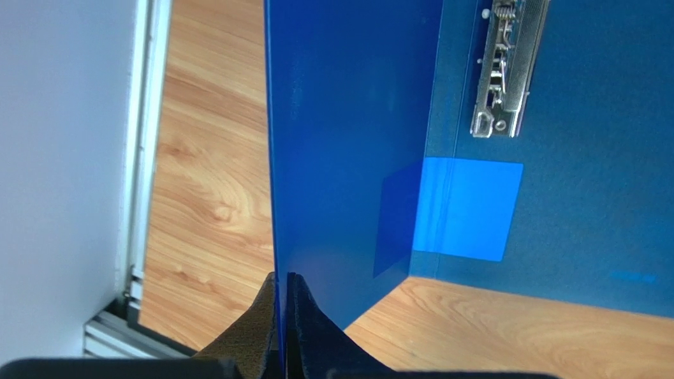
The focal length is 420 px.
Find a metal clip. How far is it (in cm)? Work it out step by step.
Location: (514, 52)
Endpoints: (480, 60), (532, 72)
Apparent size = sqrt((532 - 480)**2 + (72 - 60)**2) = 53 px
True size ~ 3.0 cm
Distance = focal length * true size / apparent size = 420 * 3.0 / 53 = 23.8 cm
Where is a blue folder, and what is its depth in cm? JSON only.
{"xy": [545, 213], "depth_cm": 26.9}
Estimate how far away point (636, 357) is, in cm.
29.1
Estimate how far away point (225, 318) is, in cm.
39.7
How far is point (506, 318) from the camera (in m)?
0.309
